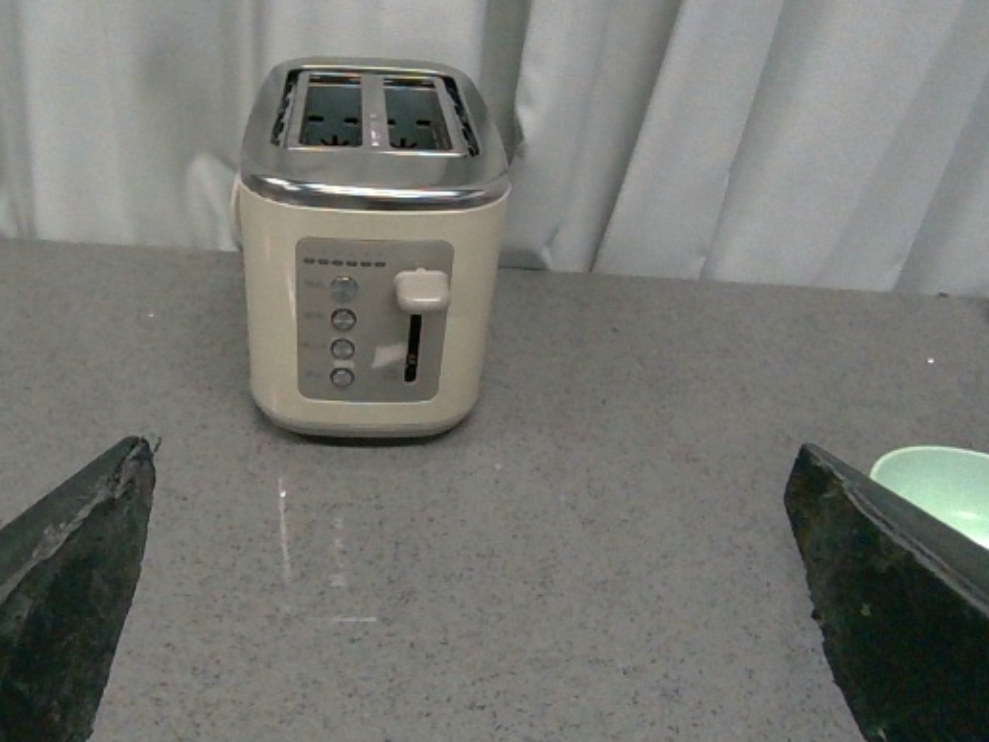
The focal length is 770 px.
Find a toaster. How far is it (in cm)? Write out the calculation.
Position in the image: (368, 208)
Endpoints: (242, 242), (497, 254)
Span in the image = √((497 - 242)² + (254 - 242)²) = 255 px
Physical span ≈ 14.0 cm
Distance from the camera = focal length · physical span / span in the image = 770 · 14.0 / 255 = 42.3 cm
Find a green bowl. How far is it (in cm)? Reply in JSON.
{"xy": [957, 486], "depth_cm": 43.9}
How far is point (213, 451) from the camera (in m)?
0.485
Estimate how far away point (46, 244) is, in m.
0.707
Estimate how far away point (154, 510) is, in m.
0.441
